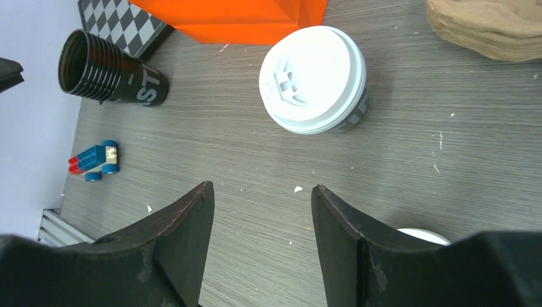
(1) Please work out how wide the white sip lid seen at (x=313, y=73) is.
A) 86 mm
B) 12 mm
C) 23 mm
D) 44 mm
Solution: A
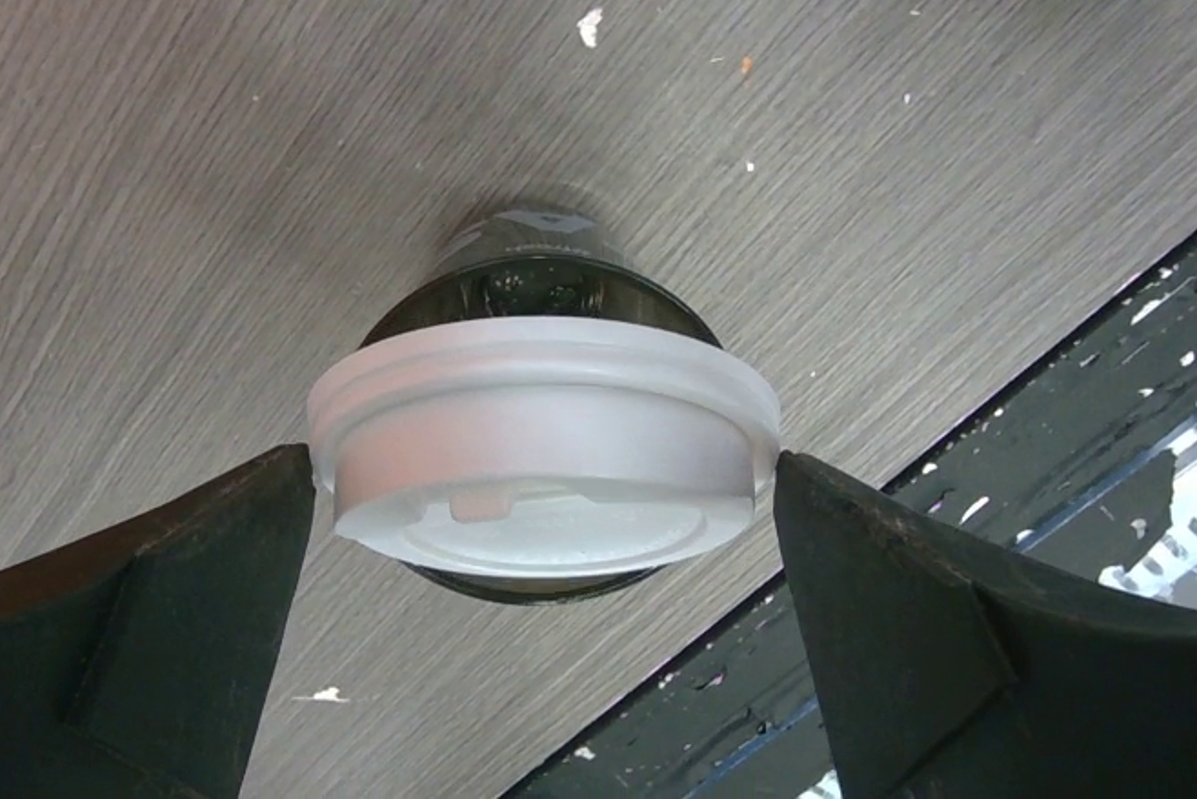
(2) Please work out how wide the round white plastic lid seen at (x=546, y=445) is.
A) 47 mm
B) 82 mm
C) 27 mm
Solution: B
